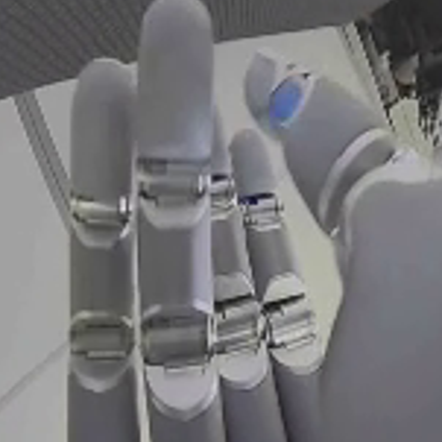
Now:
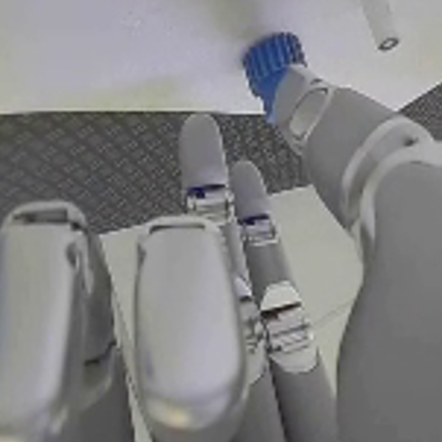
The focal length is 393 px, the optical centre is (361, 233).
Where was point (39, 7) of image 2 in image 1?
out of view
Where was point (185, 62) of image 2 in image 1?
out of view
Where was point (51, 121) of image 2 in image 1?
out of view
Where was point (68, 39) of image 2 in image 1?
out of view
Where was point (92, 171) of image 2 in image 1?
[97, 14]
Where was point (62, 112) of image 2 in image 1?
out of view
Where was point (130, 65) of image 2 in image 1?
out of view
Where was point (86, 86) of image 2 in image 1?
out of view
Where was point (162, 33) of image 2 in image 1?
out of view
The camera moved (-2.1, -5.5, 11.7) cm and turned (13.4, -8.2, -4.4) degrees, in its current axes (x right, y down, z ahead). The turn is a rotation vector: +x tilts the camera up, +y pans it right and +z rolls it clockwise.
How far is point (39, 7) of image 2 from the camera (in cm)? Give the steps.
Match in image 1: out of view, so can't triangulate
Depth ≈ 6.7 cm
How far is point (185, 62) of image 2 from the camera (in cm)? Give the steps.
Match in image 1: out of view, so can't triangulate
Depth ≈ 12.0 cm
